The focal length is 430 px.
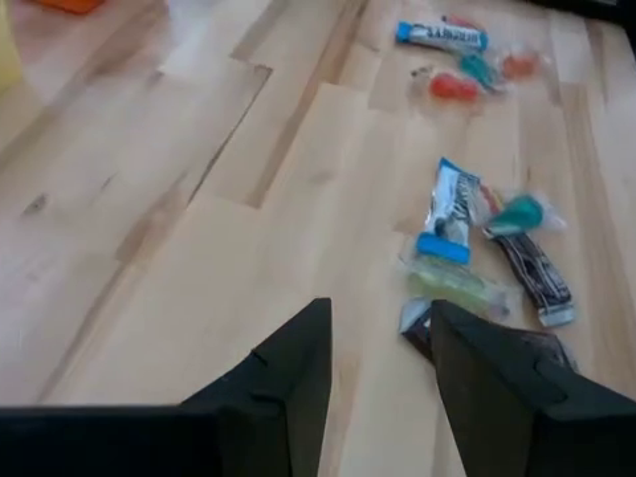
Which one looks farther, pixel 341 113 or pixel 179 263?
pixel 341 113

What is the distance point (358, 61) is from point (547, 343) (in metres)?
0.30

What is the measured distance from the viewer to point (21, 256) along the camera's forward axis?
9.84 inches

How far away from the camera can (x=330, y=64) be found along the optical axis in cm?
39.6

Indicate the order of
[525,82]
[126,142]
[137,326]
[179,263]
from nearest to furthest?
[137,326] < [179,263] < [126,142] < [525,82]

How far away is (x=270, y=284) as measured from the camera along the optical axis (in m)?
0.25

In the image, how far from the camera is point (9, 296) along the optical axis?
0.23m

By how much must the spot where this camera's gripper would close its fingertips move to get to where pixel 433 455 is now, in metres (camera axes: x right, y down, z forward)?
(0.040, 0.086, 0.096)

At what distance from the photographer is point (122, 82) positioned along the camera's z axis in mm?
350

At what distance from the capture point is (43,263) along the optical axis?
248 mm

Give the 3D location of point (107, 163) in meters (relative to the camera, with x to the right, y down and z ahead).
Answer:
(-0.141, -0.050, 0.297)

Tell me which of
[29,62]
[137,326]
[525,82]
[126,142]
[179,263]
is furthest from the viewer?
[525,82]

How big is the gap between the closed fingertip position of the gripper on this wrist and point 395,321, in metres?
0.14

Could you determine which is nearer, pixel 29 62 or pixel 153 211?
pixel 153 211

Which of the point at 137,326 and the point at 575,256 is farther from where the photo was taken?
the point at 575,256

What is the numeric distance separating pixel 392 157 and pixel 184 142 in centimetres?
15.4

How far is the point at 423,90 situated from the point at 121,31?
0.28 meters

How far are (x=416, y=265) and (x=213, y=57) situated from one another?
261 millimetres

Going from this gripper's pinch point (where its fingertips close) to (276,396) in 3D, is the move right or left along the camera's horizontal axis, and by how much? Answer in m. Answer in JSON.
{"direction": "left", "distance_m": 0.023}

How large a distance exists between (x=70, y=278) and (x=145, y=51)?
0.23 meters

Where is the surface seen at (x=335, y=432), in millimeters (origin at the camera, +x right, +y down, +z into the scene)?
(9, 94, 207)

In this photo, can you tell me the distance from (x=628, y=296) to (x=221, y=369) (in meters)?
0.26

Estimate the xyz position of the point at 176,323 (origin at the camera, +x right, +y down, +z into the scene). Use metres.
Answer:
(-0.075, 0.046, 0.234)

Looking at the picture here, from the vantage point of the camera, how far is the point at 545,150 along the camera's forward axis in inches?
13.89

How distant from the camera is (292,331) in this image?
8.4 centimetres

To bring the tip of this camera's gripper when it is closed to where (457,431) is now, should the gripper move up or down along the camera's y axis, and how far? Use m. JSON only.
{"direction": "down", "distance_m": 0.019}

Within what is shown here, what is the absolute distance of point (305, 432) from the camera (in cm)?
6.8
